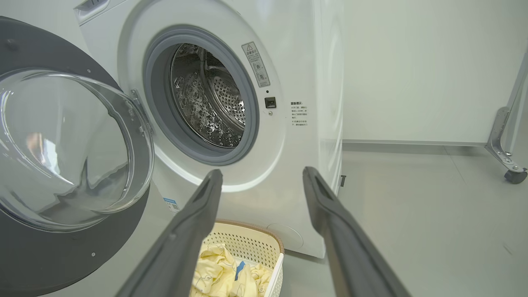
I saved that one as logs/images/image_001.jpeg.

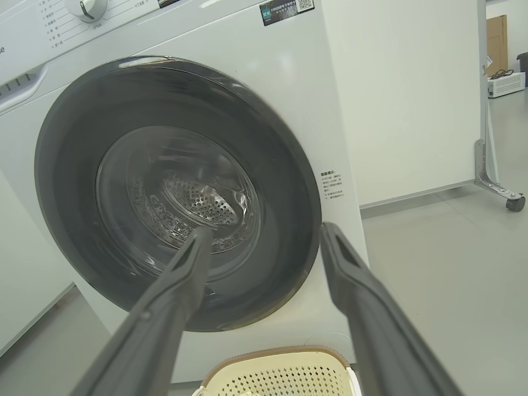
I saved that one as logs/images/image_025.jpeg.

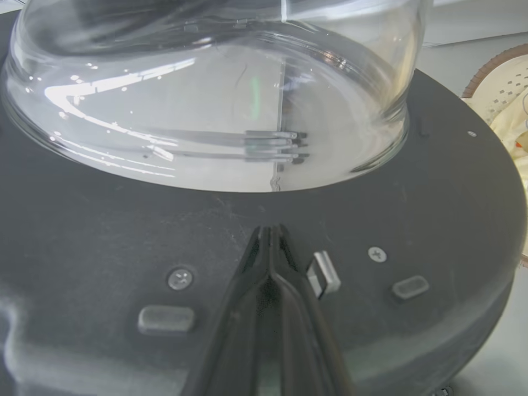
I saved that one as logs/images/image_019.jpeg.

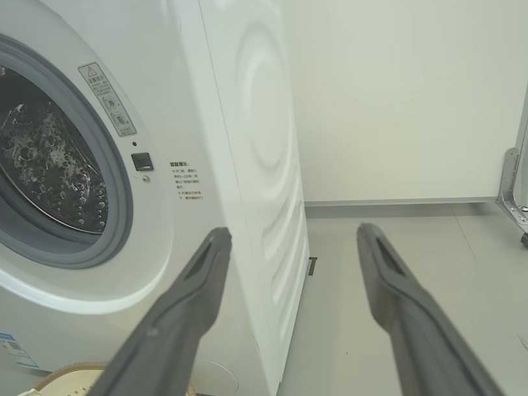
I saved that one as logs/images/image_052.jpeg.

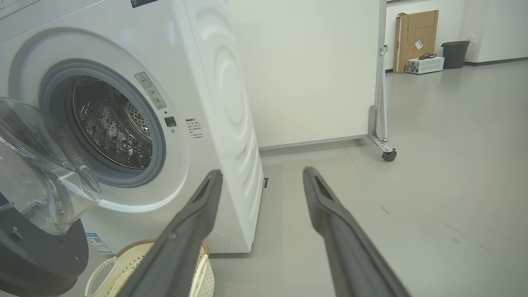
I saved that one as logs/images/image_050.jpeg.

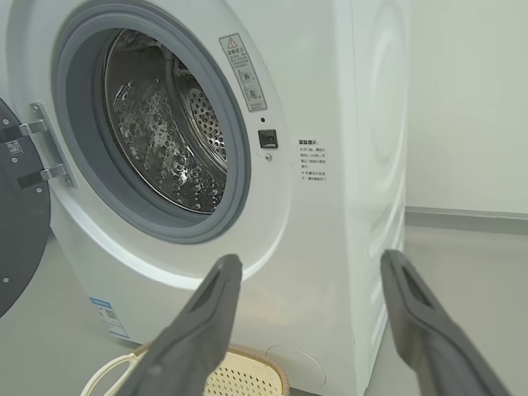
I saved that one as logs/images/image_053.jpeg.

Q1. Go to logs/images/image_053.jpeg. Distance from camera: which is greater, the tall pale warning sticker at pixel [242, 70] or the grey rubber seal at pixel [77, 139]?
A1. the grey rubber seal

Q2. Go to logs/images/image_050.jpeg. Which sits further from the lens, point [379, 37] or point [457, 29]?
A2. point [457, 29]

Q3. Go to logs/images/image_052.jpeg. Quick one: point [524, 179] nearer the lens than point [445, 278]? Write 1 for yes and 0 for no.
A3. 0

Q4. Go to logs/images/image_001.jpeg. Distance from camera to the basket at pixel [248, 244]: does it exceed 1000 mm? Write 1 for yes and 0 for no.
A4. 0

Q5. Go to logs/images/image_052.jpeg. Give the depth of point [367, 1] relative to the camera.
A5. 775 mm

